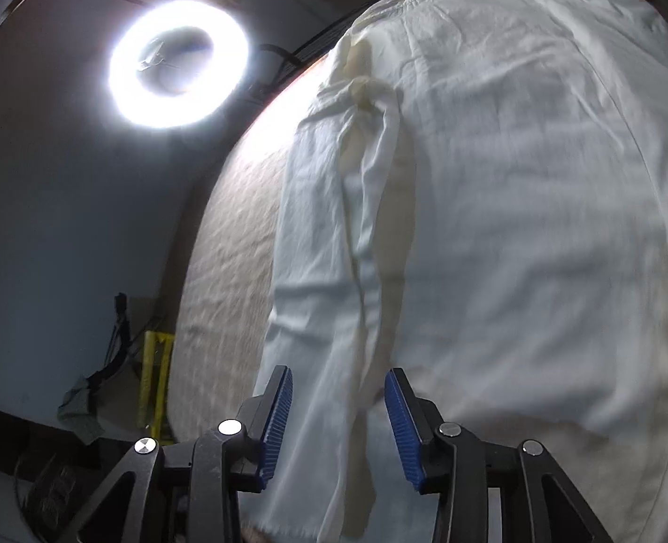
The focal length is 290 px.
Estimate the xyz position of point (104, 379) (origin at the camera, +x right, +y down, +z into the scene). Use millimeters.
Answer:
(-1769, 775, 1566)

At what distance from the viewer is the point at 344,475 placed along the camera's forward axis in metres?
0.111

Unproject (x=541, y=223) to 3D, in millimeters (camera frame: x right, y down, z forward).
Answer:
(78, -20, 88)

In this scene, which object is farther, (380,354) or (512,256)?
(380,354)

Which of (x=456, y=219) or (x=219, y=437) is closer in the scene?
(x=219, y=437)

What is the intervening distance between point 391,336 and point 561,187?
0.333 ft

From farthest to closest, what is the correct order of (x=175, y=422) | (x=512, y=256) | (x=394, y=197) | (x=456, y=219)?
(x=175, y=422)
(x=394, y=197)
(x=456, y=219)
(x=512, y=256)

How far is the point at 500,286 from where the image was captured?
3.68 inches

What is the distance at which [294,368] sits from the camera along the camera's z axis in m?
0.166

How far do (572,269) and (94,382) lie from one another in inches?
98.91

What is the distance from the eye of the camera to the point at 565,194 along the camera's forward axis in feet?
0.268

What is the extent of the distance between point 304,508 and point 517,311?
0.147 metres

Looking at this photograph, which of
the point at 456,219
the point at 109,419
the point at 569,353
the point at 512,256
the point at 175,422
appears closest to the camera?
the point at 569,353

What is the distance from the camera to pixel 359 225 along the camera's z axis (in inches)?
6.03

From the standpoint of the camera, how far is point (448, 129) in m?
0.136

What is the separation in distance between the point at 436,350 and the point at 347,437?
59 millimetres

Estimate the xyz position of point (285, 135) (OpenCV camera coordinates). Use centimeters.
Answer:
(-6.0, -17.1, 32.9)

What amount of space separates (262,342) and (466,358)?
0.518ft

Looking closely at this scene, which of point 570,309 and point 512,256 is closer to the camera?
point 570,309

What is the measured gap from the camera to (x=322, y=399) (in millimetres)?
137

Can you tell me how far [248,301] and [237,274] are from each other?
0.058 m

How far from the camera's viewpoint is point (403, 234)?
0.461 feet

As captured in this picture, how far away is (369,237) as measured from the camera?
14.0 centimetres
